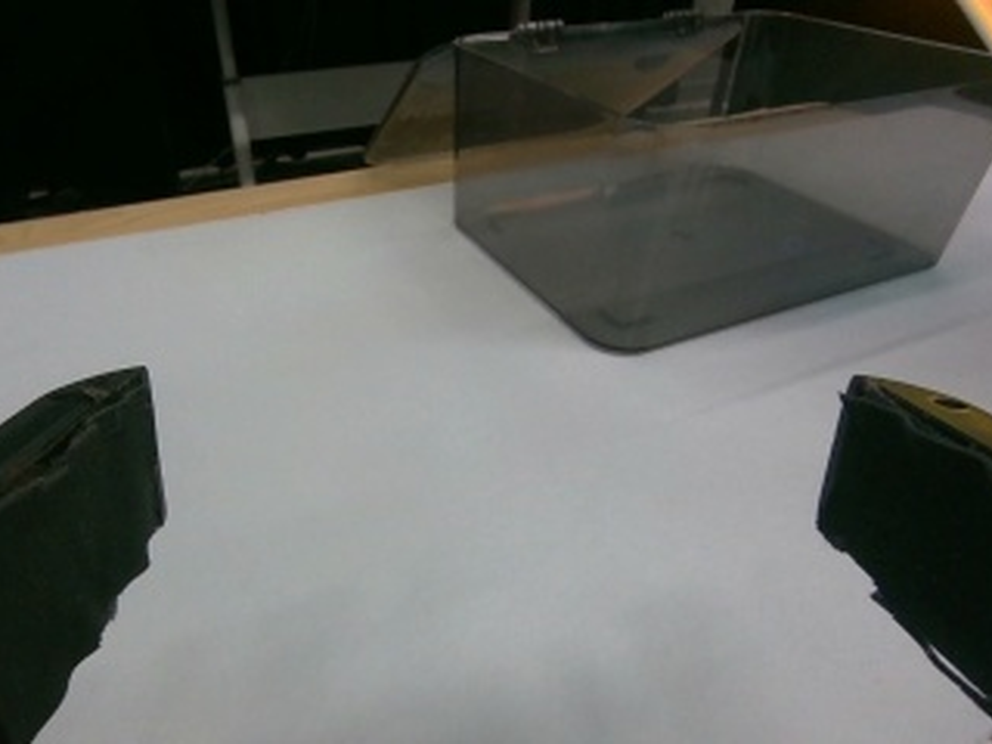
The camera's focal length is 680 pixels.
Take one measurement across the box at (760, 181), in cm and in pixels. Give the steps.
True span ≈ 25.6 cm
Edges: (457, 181), (978, 181)
Span in pixels = 978 - 457 = 521 px
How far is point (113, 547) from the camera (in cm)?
7.7
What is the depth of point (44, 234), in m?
0.43
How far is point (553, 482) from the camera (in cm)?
23.3
